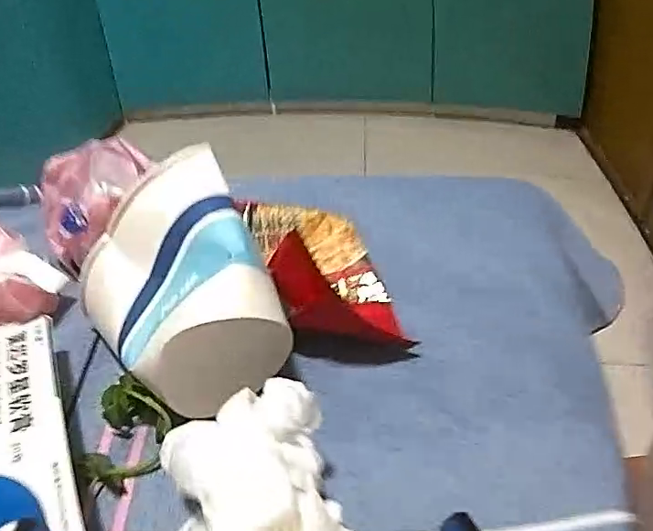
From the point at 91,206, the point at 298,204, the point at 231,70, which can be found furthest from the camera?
the point at 231,70

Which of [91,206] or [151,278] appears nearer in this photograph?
[151,278]

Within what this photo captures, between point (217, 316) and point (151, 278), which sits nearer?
point (217, 316)

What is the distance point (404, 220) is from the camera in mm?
292

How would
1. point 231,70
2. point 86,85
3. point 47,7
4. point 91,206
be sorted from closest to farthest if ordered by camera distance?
point 91,206, point 47,7, point 86,85, point 231,70

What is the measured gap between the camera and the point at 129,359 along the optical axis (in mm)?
191

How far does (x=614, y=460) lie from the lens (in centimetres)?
17.5

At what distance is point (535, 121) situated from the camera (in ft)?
4.680

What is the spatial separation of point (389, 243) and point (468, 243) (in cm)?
4.0

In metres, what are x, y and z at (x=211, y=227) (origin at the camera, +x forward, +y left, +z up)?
(0.198, 0.040, 0.014)

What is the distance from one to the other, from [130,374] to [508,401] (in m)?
0.144

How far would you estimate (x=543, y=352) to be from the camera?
0.218 m

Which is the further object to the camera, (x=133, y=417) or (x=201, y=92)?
(x=201, y=92)

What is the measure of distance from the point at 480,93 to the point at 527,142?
0.171m

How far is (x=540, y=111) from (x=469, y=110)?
0.198 meters

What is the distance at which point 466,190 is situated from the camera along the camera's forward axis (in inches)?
12.38

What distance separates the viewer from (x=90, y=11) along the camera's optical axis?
1254 millimetres

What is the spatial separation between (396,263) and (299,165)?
1022 millimetres

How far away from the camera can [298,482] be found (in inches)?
5.25

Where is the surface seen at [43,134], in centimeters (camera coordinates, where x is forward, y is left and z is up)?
(109.5, 59.6, 31.0)

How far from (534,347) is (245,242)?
123 millimetres

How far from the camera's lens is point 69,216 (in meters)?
0.257

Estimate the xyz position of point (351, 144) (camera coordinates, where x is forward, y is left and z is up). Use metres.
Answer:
(1.331, -0.064, 0.291)
